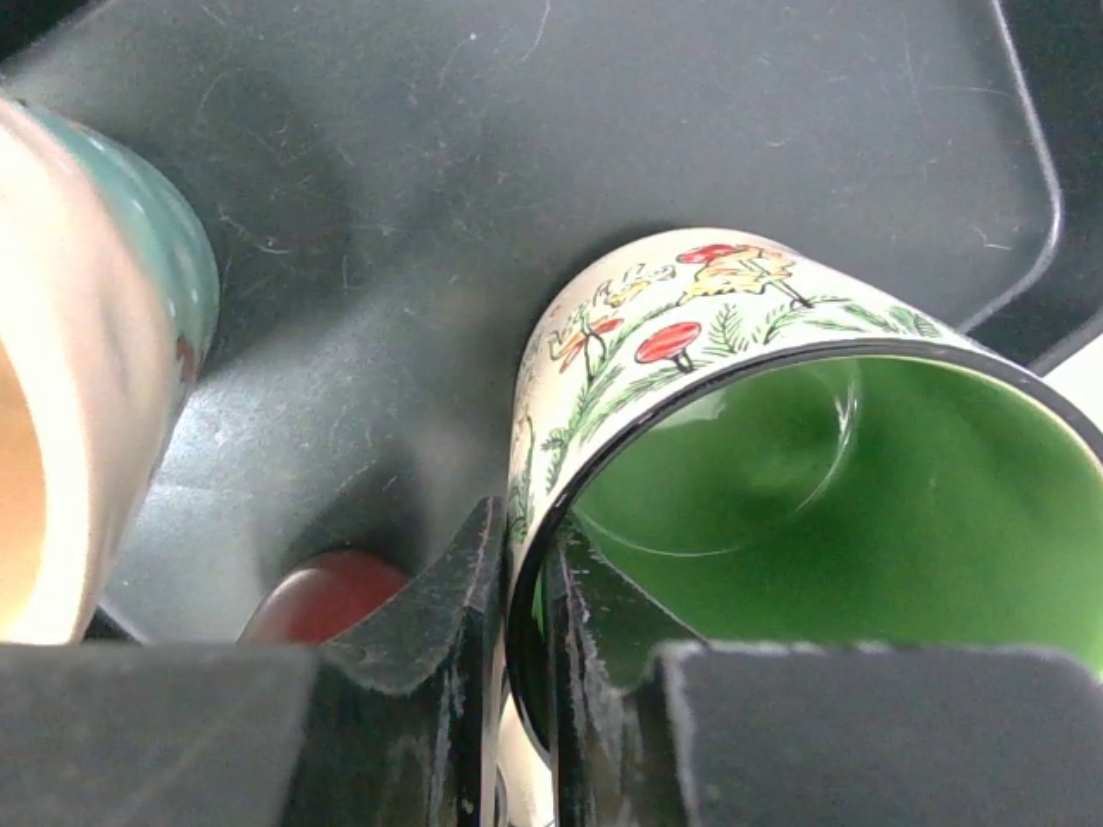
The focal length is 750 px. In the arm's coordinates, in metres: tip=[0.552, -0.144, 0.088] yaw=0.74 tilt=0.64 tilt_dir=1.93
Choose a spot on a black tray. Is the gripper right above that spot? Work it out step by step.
Black tray: pixel (417, 147)
Going straight down, the gripper lands at: (459, 415)
Offset right in the image ≈ -0.009 m
Offset up in the image ≈ 0.073 m
Image right, in the arm's axes = (cos(yaw), sin(yaw)) = (cos(0.74), sin(0.74)) = (0.738, 0.674)
Image up, in the arm's axes = (-sin(yaw), cos(yaw)) = (-0.674, 0.738)
Move = offset right × image right + offset up × image up = -0.009 × (0.738, 0.674) + 0.073 × (-0.674, 0.738) = (-0.056, 0.048) m
New position = tip + move = (0.552, -0.144) + (-0.056, 0.048) = (0.496, -0.096) m
Length of the move = √((-0.056)² + 0.048²) = 0.074 m
Lined up (within 0.02 m)? 0.074 ≥ 0.02, so no
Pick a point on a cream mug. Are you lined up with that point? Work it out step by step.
Cream mug: pixel (7, 274)
Going straight down, the gripper lands at: (459, 415)
Offset right in the image ≈ -0.062 m
Offset up in the image ≈ 0.054 m
Image right, in the arm's axes = (cos(yaw), sin(yaw)) = (cos(0.74), sin(0.74)) = (0.738, 0.674)
Image up, in the arm's axes = (-sin(yaw), cos(yaw)) = (-0.674, 0.738)
Move = offset right × image right + offset up × image up = -0.062 × (0.738, 0.674) + 0.054 × (-0.674, 0.738) = (-0.082, -0.002) m
New position = tip + move = (0.552, -0.144) + (-0.082, -0.002) = (0.470, -0.146) m
Length of the move = √((-0.082)² + (-0.002)²) = 0.082 m
Lined up (within 0.02 m)? 0.082 ≥ 0.02, so no
